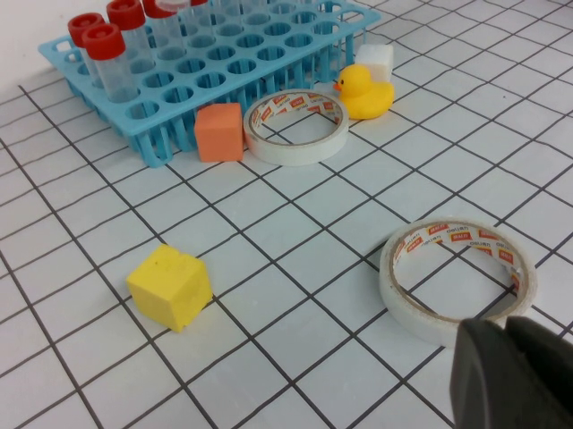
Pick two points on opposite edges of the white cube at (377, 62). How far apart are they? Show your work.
True span: about 3.4 cm
Edges: (355, 62), (392, 63)
Apparent span = sqrt((392 - 355)^2 + (63 - 62)^2) = 37 px
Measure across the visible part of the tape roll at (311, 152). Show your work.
True span: about 8.8 cm
Edges: (243, 127), (347, 127)
Apparent span = 347 - 243 = 104 px
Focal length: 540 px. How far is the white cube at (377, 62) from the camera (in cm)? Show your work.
Depth = focal length * true span / apparent span = 540 * 3.4 / 37 = 49.6 cm
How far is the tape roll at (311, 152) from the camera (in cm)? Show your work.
Depth = focal length * true span / apparent span = 540 * 8.8 / 104 = 45.7 cm
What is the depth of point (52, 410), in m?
0.303
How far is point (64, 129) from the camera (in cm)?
51.3
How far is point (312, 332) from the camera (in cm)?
33.0
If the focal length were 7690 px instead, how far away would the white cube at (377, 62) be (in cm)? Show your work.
Depth = focal length * true span / apparent span = 7690 * 3.4 / 37 = 706.6 cm
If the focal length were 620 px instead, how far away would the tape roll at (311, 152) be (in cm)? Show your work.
Depth = focal length * true span / apparent span = 620 * 8.8 / 104 = 52.5 cm
